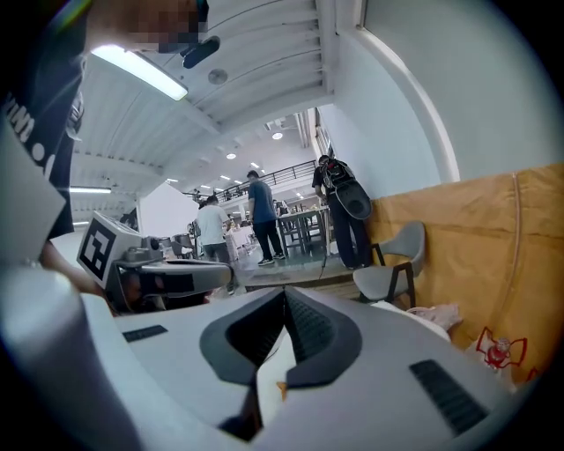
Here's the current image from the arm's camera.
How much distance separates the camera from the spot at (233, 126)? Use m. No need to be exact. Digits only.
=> 1.83
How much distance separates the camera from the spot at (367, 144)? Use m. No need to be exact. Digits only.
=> 1.18
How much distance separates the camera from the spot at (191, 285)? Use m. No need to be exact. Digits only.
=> 0.12
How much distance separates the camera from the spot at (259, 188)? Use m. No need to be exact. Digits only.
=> 2.25
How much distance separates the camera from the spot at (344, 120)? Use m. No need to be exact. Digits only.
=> 1.55
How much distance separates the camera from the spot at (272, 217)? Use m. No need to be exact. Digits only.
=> 2.32
